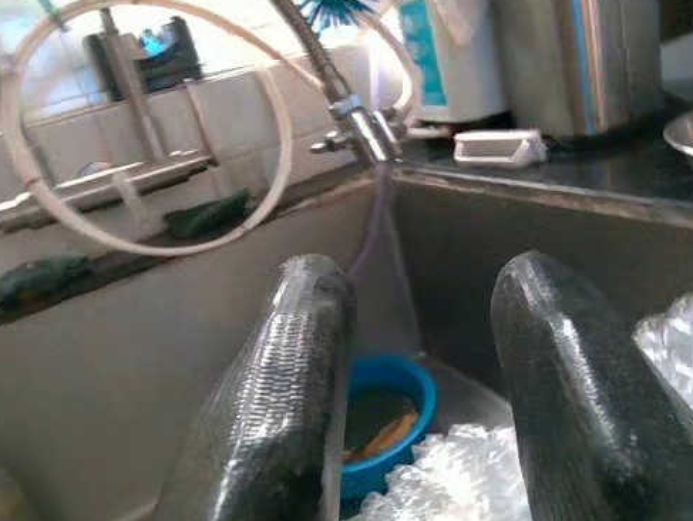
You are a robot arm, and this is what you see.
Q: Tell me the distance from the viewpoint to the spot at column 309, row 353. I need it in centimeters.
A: 7 cm.
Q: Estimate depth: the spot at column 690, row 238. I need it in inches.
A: 12 in.
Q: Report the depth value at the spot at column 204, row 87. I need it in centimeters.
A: 55 cm.
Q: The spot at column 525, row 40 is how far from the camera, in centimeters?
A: 46 cm.
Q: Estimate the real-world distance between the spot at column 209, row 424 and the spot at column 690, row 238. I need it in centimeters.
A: 32 cm.
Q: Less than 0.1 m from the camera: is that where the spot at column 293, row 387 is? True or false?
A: True.
